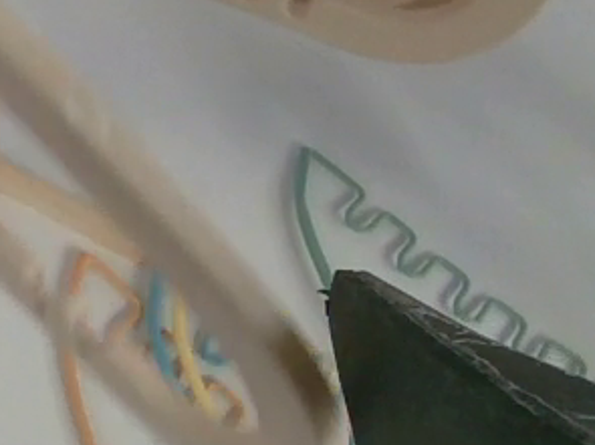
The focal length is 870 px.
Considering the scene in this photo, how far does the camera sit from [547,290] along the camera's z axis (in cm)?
68.7

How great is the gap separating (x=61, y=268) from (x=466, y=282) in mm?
292

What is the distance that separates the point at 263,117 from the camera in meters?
0.68

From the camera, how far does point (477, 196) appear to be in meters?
0.70

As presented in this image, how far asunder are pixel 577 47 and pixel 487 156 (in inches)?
5.98

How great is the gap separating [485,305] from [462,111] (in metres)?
0.16

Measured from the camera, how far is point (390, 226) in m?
0.67

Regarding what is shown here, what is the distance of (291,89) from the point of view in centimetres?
69.9

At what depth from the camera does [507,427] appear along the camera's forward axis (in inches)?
3.79

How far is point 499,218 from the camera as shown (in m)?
0.70

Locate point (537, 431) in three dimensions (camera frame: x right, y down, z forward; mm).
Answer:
(22, 20, 90)

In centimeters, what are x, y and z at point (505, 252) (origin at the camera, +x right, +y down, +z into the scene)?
(14.5, 2.1, 69.1)

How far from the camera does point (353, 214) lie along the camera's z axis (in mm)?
666

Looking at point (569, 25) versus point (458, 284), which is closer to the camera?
point (458, 284)

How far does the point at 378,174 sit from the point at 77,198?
230 mm

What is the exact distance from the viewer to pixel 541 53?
0.79m

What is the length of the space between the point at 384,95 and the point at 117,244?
0.26 meters

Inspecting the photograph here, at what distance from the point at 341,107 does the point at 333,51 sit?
5.3 cm

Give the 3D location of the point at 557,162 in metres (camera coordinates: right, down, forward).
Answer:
(0.195, -0.048, 0.740)
